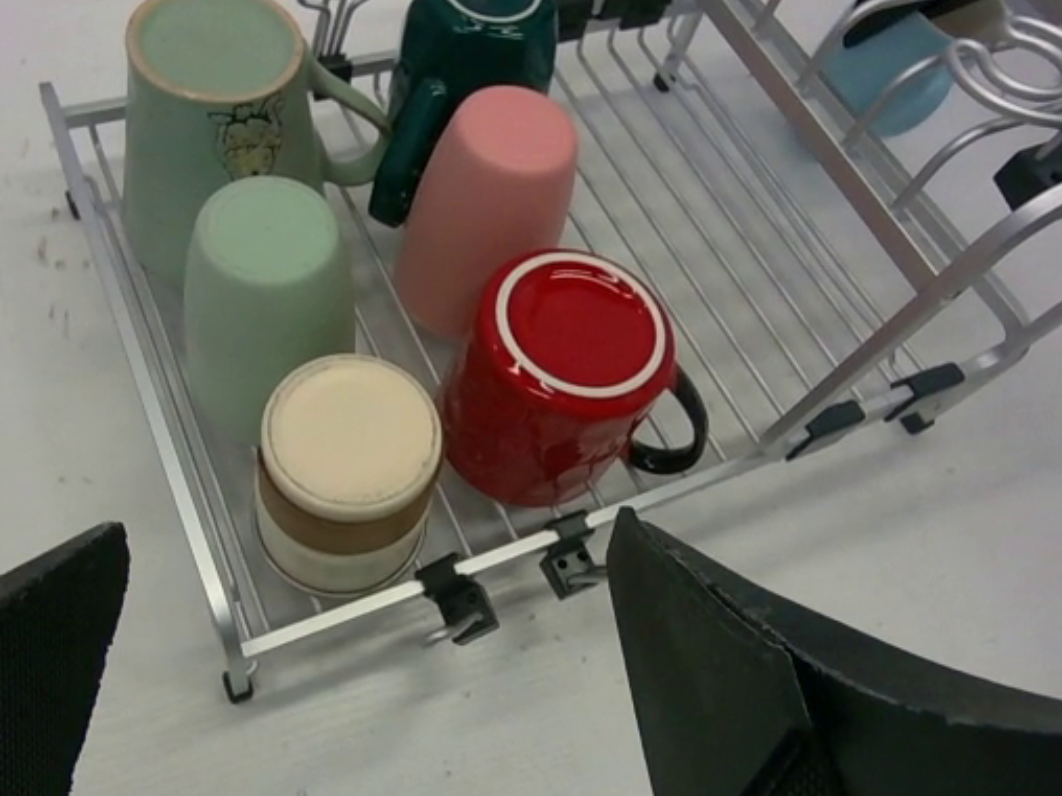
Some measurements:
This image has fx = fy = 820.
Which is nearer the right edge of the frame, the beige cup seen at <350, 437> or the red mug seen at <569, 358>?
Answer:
The red mug.
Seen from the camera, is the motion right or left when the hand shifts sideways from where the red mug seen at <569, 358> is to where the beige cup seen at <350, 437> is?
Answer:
Left.
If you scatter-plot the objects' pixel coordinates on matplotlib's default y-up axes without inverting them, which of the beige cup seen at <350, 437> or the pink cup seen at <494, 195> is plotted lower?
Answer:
The pink cup.
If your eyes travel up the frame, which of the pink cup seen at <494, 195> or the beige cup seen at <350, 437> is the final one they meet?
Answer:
The pink cup.
